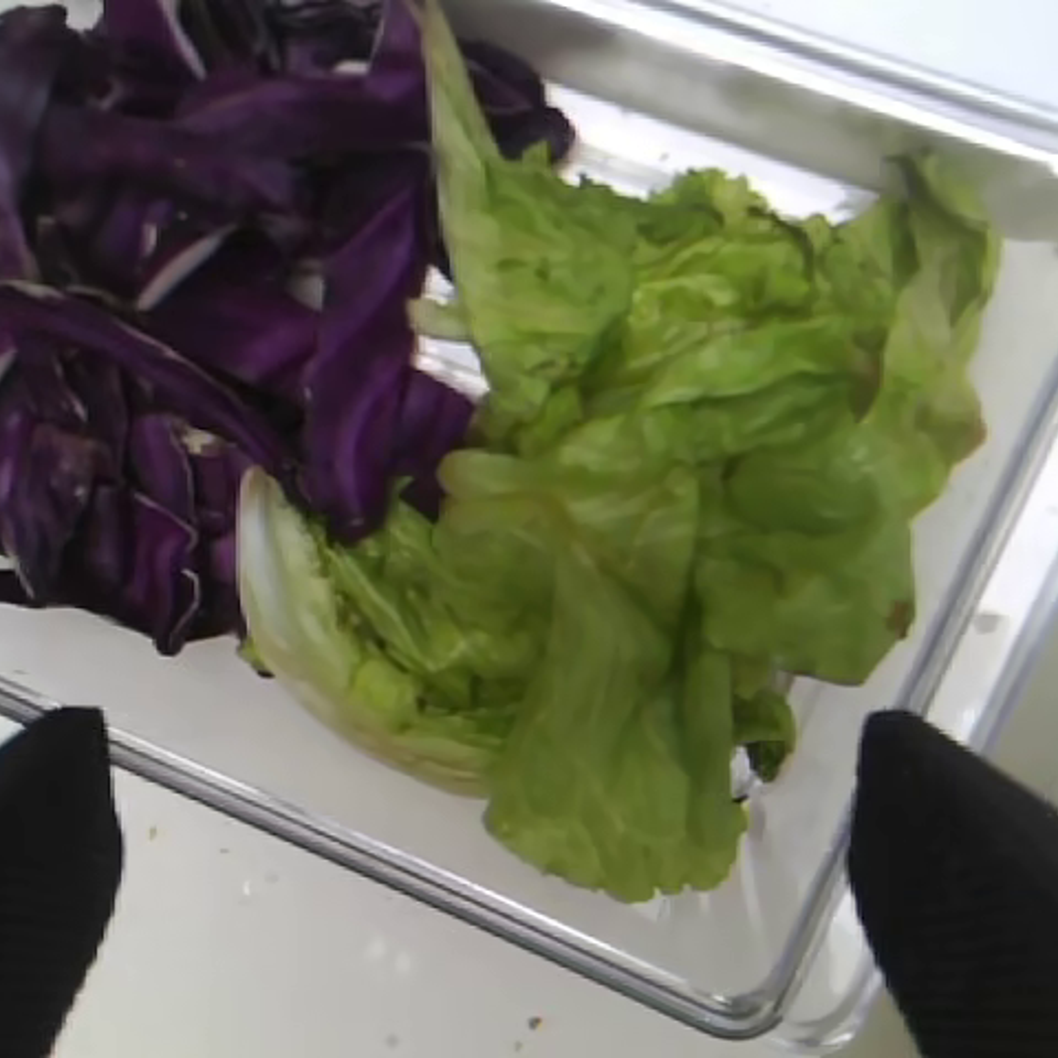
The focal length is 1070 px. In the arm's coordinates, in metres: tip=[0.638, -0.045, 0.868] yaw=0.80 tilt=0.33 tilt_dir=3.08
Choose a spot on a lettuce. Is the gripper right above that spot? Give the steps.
Lettuce: pixel (702, 552)
Spot straight below the gripper: (560, 655)
Gap right in the image: about 0.023 m
Gap up in the image: about 0.018 m
Image right, in the arm's axes = (cos(yaw), sin(yaw)) = (cos(0.80), sin(0.80)) = (0.697, 0.717)
Image up, in the arm's axes = (-sin(yaw), cos(yaw)) = (-0.717, 0.697)
Move = gap right * image right + gap up * image up = 0.023 * (0.697, 0.717) + 0.018 * (-0.717, 0.697) = (0.003, 0.029) m
New position = tip + move = (0.638, -0.045) + (0.003, 0.029) = (0.641, -0.016) m
Distance to move = sqrt(0.003^2 + 0.029^2) = 0.029 m
Lined up (within 0.02 m)? 0.029 >= 0.02, so no
